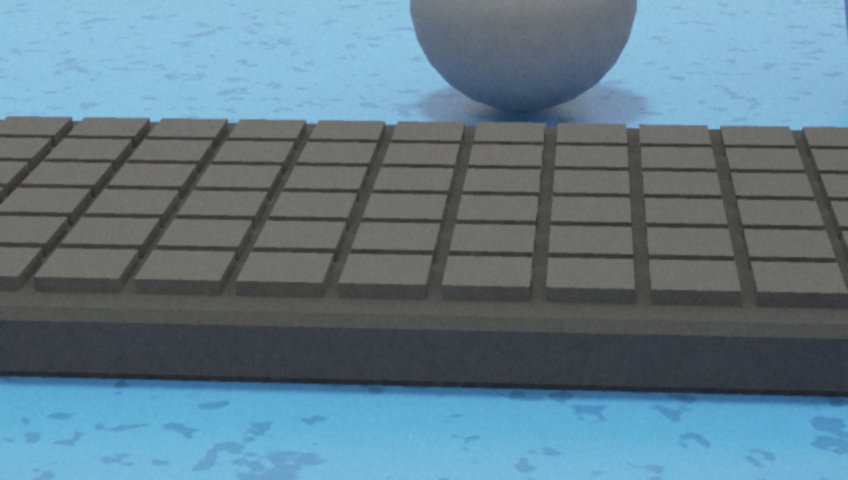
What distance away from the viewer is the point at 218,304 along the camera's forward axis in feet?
1.142

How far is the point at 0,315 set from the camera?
1.141ft

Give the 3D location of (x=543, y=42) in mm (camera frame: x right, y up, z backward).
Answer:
(31, 51, -493)

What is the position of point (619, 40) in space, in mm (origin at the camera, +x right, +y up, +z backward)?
(52, 53, -507)

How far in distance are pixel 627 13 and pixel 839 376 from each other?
7.45 inches

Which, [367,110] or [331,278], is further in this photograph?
[367,110]

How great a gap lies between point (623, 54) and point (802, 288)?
252 millimetres

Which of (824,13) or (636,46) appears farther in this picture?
(824,13)

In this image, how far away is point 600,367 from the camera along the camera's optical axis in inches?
13.40

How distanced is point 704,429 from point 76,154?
17.1 cm

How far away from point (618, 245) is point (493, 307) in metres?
0.035

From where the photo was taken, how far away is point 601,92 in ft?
1.785

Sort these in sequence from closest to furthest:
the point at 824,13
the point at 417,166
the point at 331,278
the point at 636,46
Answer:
the point at 331,278, the point at 417,166, the point at 636,46, the point at 824,13

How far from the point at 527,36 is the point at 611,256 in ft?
0.459

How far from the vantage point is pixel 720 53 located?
58.7cm

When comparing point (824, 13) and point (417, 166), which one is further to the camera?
point (824, 13)

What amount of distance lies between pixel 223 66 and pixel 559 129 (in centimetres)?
16.4

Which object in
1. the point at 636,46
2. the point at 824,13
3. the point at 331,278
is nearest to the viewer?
the point at 331,278

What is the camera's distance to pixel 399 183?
0.407 metres

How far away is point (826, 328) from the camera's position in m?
0.336

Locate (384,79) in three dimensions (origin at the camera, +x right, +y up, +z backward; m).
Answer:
(-0.012, 0.047, -0.561)

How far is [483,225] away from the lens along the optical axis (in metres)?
0.380

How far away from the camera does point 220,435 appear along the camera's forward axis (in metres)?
0.328
